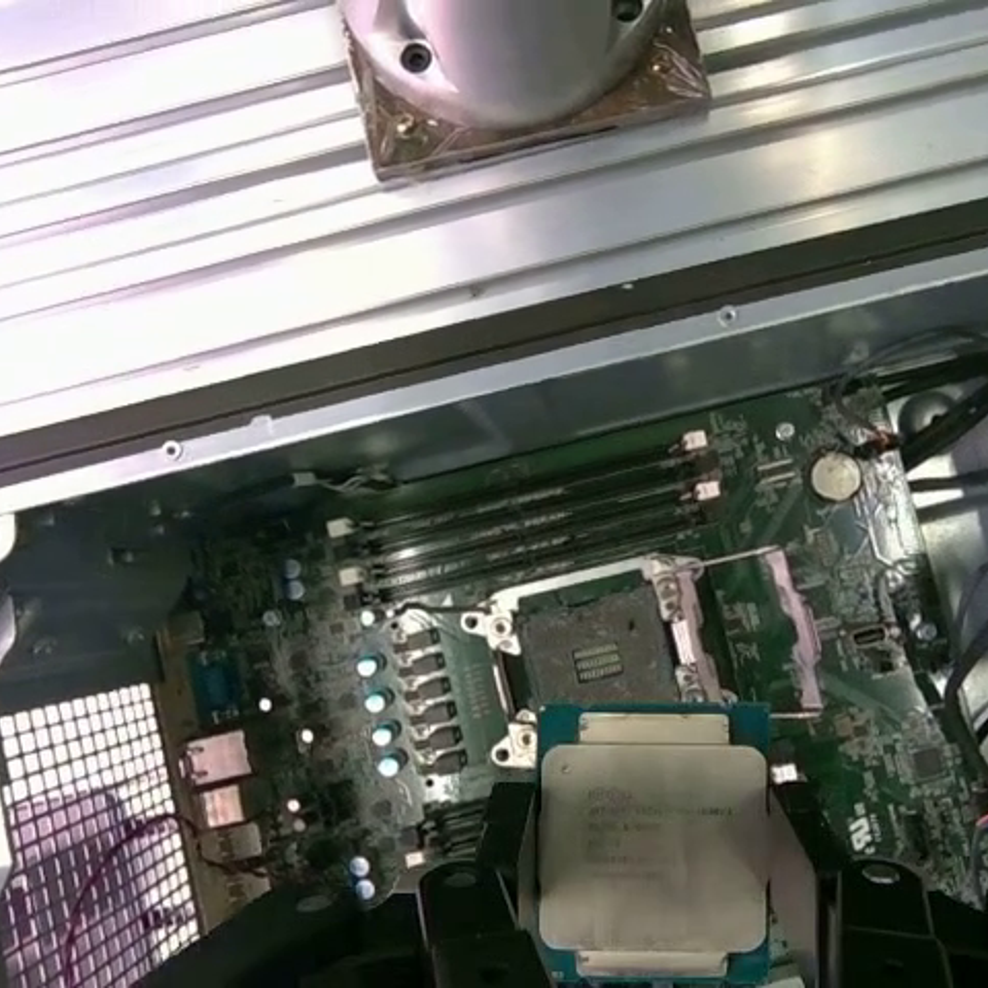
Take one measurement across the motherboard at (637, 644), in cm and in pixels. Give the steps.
Actual span ≈ 31.1 cm
Edges: (180, 648), (947, 642)
Apparent span = √((947 − 180)² + (648 − 642)²) = 767 px
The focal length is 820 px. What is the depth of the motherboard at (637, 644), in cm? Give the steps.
Distance = focal length × actual span ÷ apparent span = 820 × 31.1 ÷ 767 = 33.2 cm
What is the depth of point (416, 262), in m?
0.37
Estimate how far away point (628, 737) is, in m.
0.16
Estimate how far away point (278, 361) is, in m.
0.37
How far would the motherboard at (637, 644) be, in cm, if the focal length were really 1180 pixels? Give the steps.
Distance = focal length × actual span ÷ apparent span = 1180 × 31.1 ÷ 767 = 47.8 cm
